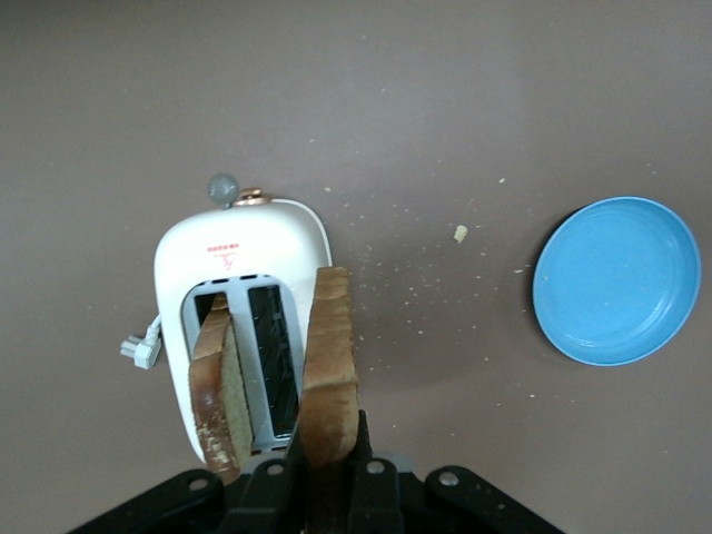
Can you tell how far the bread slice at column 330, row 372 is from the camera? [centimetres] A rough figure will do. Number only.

14

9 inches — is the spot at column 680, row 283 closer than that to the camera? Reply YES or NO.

NO.

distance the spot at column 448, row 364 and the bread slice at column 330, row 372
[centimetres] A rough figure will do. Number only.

40

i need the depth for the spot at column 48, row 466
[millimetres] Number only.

516

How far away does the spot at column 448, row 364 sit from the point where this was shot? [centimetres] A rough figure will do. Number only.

52

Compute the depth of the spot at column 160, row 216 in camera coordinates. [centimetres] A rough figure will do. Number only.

47

